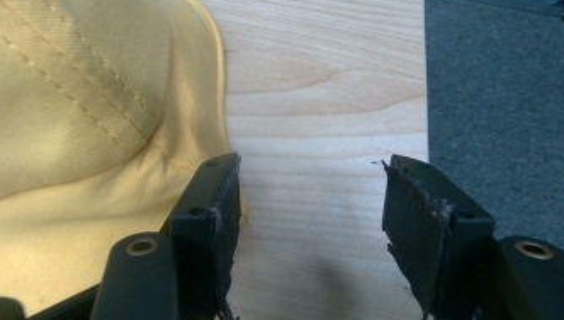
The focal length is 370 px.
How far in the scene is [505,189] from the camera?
831 millimetres

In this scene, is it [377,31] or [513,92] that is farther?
[513,92]

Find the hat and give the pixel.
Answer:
(45, 135)

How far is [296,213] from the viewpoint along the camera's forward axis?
13.6 centimetres

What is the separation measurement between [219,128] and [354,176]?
5.7cm

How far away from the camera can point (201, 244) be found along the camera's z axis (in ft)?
0.23

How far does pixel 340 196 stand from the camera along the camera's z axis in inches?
5.52

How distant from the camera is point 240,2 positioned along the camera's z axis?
190 millimetres

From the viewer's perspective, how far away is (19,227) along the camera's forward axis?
0.378 ft

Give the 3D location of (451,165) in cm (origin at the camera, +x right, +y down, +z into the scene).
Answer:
(38.6, 1.4, 84.8)

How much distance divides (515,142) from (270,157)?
93.8 centimetres

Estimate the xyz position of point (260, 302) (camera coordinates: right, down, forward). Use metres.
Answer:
(-0.007, 0.047, 0.120)

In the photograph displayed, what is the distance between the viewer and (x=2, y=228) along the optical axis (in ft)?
0.38

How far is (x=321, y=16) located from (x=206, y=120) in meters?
0.09

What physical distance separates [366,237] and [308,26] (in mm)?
108

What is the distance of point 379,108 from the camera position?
0.531ft

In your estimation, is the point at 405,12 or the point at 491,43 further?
the point at 491,43

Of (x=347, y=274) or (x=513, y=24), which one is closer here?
(x=347, y=274)
